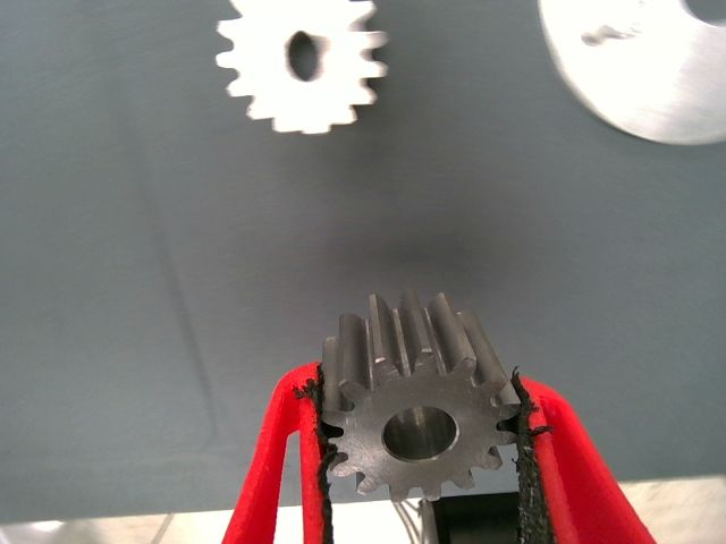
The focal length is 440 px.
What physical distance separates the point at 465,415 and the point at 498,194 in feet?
0.46

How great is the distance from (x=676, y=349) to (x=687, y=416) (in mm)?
58

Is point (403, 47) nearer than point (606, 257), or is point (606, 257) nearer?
point (403, 47)

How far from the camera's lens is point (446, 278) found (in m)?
0.22

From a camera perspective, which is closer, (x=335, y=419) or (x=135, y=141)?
(x=335, y=419)

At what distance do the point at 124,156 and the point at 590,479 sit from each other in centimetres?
20.2

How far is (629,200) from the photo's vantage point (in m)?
0.21

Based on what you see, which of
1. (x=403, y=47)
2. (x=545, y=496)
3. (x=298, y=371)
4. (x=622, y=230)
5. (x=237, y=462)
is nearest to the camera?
(x=545, y=496)

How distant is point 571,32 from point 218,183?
15.5cm

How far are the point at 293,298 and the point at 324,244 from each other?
3.4 cm

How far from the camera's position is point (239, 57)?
5.70 inches

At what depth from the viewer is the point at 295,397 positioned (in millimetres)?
86

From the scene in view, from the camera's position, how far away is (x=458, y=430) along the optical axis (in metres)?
0.09

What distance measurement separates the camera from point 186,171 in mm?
192

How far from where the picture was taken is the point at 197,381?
246 mm

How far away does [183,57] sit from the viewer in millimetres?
172

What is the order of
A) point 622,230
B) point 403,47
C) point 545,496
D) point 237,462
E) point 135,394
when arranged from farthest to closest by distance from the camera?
1. point 237,462
2. point 135,394
3. point 622,230
4. point 403,47
5. point 545,496

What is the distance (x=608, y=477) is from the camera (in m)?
0.07

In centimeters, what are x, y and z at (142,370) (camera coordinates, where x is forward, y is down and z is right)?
(24.1, 5.1, -12.5)

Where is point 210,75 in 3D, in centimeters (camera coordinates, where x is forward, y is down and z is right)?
(17.5, -8.1, -6.4)

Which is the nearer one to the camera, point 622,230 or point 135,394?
point 622,230

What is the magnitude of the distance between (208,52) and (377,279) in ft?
0.40

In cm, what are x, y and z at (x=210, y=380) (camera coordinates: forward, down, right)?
(24.6, 5.7, -8.9)
